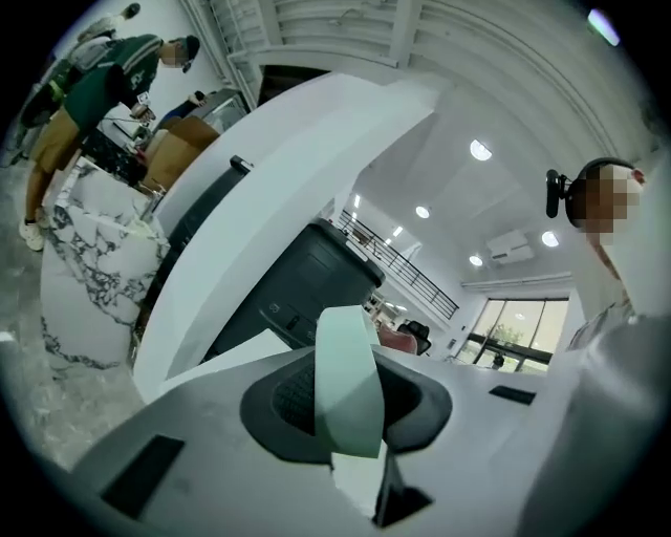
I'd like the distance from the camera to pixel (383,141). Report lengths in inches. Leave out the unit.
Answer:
25.3
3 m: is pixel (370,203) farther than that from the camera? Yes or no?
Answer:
yes
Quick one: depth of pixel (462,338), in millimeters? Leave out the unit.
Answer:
4840
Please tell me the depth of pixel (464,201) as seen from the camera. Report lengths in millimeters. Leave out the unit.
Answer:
4139
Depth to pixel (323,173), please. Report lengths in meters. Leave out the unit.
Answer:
0.490
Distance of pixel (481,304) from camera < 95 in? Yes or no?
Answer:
no
